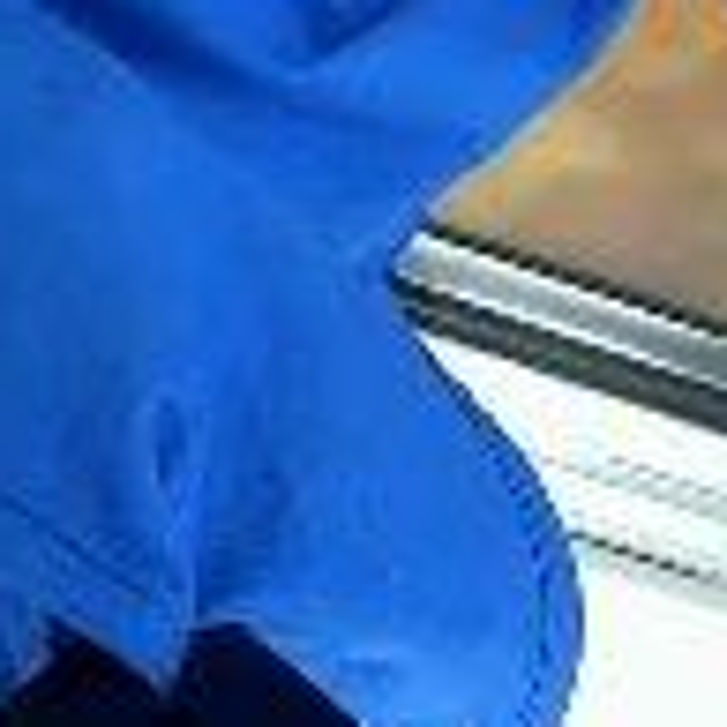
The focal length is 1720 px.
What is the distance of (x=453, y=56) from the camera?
36.6 cm

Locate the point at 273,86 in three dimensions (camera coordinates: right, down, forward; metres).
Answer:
(-0.019, -0.057, 0.360)

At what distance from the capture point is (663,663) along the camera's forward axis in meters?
0.473

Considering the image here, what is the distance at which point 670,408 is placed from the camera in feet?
1.453

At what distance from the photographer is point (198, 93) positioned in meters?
0.360

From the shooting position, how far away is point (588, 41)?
1.224 ft

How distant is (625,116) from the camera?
41.3cm

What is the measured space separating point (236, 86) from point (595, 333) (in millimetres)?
123

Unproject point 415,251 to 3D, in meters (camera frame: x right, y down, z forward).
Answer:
(0.012, -0.027, 0.424)

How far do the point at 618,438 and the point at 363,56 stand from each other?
13.4 cm

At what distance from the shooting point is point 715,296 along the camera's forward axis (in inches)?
17.04

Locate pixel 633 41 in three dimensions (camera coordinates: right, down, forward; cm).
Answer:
(6.1, -7.3, 40.6)

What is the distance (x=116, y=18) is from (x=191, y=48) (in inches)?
0.66

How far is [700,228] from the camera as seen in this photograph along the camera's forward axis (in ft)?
1.396

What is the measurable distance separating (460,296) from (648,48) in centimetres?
7.2

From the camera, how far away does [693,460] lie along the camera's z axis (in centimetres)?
44.9
